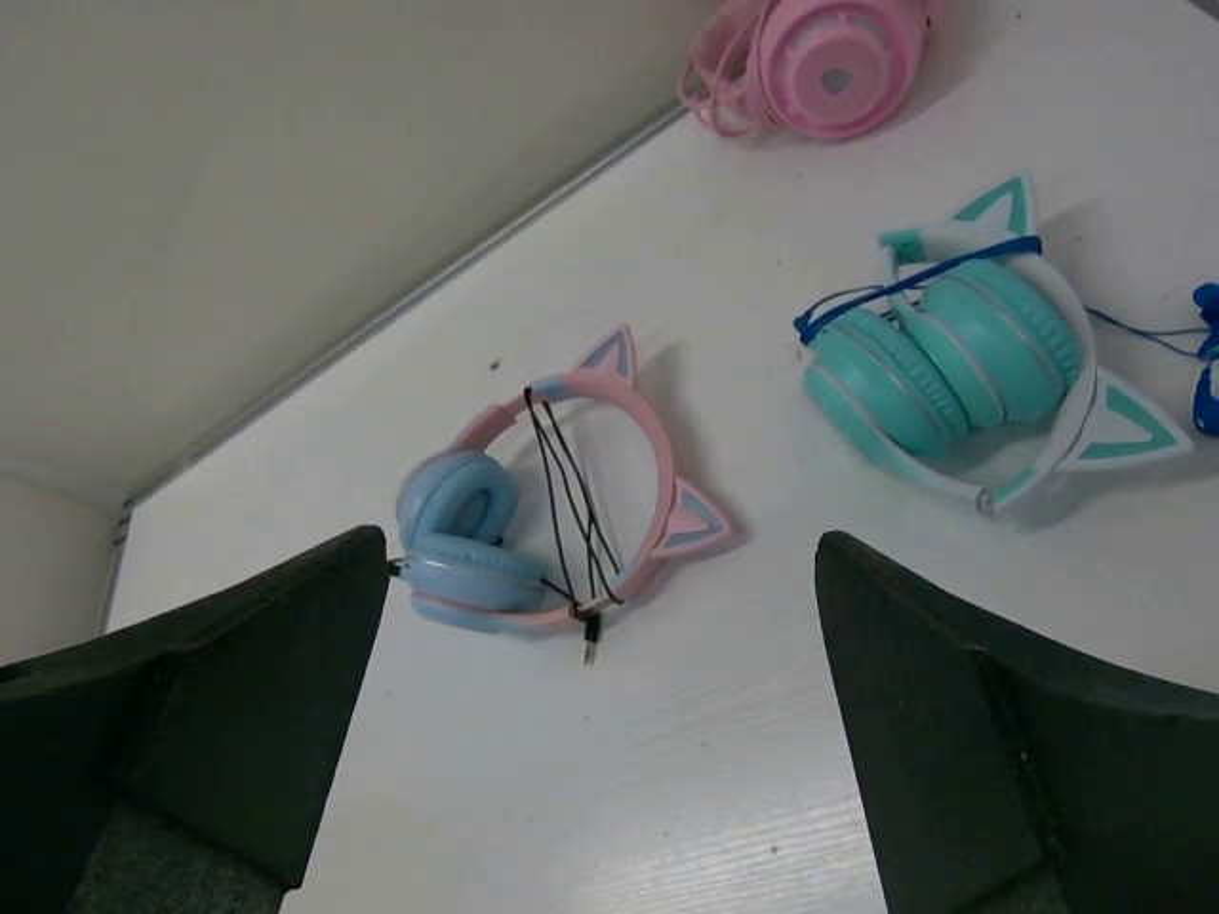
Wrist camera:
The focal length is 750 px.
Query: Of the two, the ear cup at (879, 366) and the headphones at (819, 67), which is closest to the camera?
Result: The ear cup is in front.
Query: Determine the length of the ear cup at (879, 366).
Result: Estimated 3 inches.
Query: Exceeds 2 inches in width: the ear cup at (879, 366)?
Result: No
